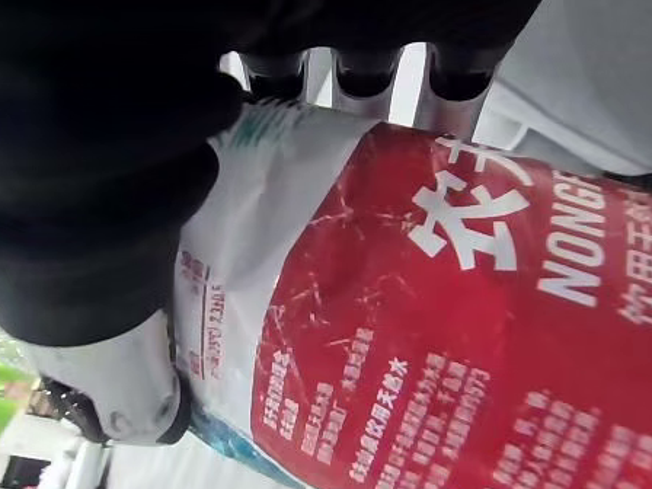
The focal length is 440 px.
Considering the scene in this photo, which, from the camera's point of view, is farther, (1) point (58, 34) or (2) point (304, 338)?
(2) point (304, 338)

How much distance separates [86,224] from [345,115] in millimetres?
45

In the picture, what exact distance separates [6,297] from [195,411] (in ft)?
0.124

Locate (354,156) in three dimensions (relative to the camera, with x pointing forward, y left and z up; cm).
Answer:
(6.7, -0.4, 1.3)

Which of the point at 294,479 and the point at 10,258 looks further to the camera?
the point at 294,479

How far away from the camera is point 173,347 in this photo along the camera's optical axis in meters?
0.069

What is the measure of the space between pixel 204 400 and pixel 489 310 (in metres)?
0.046

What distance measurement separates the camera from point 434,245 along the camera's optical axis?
6.1 cm

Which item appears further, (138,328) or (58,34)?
(138,328)

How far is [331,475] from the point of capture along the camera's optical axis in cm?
6.5

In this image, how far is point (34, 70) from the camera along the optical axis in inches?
1.34

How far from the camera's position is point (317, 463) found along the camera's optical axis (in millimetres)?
64

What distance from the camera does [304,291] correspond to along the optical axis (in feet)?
0.198

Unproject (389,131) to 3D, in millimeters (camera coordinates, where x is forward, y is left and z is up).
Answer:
(72, -10, 18)

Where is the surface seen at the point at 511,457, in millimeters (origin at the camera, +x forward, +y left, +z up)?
(54, -22, -26)

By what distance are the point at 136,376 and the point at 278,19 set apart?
0.166ft

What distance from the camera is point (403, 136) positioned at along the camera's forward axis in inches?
2.81

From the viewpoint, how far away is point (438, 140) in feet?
0.237

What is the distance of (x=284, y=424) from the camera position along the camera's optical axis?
2.52 inches
